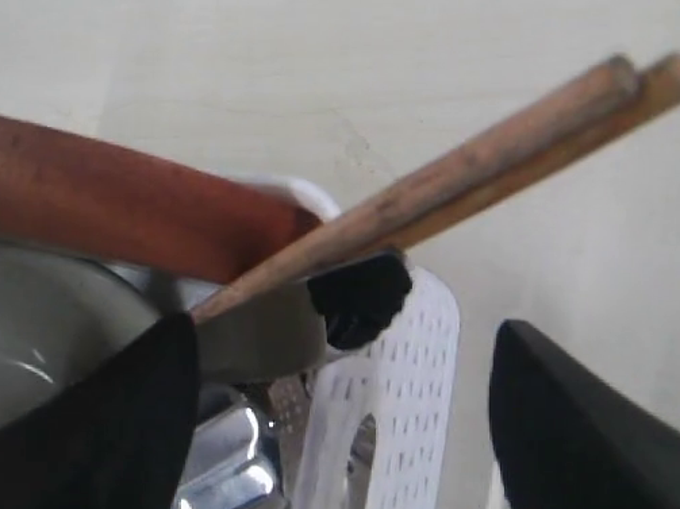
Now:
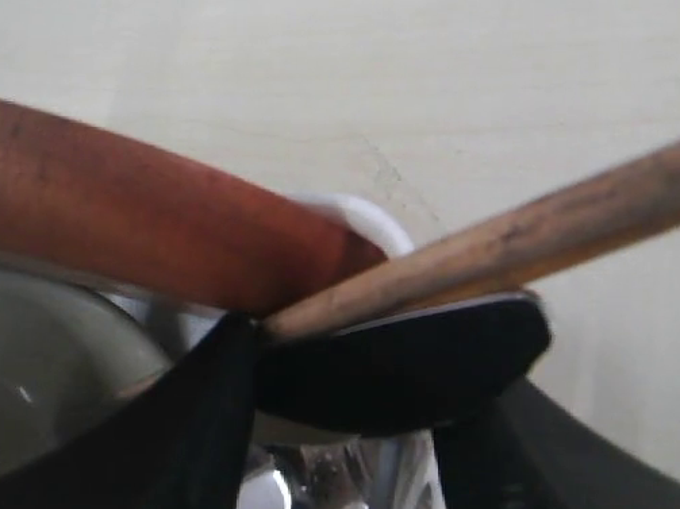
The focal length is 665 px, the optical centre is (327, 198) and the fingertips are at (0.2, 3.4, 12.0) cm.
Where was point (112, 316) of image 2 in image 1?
[114, 285]
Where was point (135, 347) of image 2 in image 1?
[134, 312]
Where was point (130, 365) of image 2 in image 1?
[129, 327]
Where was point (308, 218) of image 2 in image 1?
[261, 199]
